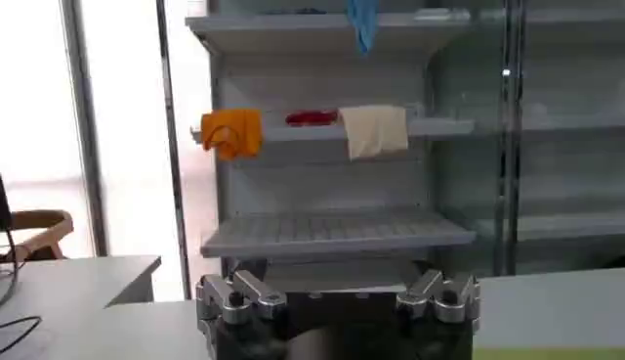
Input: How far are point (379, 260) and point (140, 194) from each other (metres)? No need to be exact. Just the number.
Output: 1.2
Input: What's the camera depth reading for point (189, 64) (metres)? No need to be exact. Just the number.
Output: 1.5
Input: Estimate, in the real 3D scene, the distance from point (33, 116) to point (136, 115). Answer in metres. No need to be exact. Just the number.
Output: 0.5
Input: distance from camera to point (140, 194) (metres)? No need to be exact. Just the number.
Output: 1.6
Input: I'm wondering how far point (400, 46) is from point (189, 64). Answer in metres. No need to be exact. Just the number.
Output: 0.9
